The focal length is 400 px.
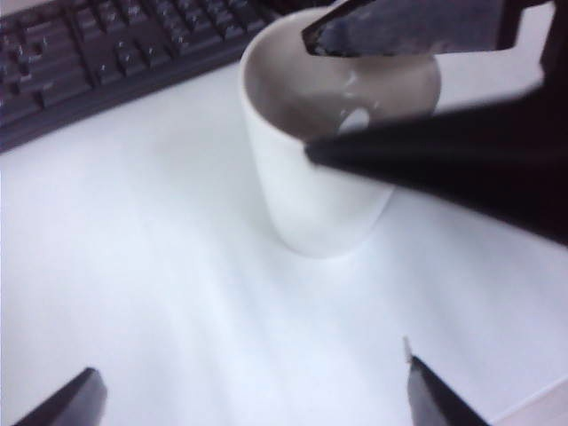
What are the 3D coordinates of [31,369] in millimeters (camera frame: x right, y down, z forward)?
(-148, 89, 230)

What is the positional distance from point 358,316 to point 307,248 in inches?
2.02

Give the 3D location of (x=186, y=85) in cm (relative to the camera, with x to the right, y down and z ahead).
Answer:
(-8.7, -10.6, 33.4)

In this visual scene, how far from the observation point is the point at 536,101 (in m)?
0.091

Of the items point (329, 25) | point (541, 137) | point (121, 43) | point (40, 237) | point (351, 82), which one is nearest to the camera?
point (541, 137)

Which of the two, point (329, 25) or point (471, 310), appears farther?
point (471, 310)

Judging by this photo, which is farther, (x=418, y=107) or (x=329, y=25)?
(x=418, y=107)

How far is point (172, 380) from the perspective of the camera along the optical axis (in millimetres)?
227

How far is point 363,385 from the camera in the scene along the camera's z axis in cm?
22.4

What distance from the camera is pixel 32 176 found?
29.3 cm

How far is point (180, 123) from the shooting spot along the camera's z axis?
1.033 ft

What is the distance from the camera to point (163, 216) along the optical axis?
27.7cm

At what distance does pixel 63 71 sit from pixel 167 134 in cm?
9.1

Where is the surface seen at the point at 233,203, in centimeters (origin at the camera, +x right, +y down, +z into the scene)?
(-4.0, -0.7, 28.1)

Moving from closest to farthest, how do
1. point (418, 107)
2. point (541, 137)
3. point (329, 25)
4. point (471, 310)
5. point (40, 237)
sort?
point (541, 137), point (329, 25), point (418, 107), point (471, 310), point (40, 237)

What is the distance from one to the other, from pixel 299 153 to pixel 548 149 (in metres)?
0.082

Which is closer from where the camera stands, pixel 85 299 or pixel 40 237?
pixel 85 299

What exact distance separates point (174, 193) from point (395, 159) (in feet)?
0.665

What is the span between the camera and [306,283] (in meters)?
0.252

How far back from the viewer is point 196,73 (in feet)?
1.074

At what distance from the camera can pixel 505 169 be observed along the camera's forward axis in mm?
110

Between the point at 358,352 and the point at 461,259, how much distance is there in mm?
90

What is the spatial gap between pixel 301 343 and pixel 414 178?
14.8 cm
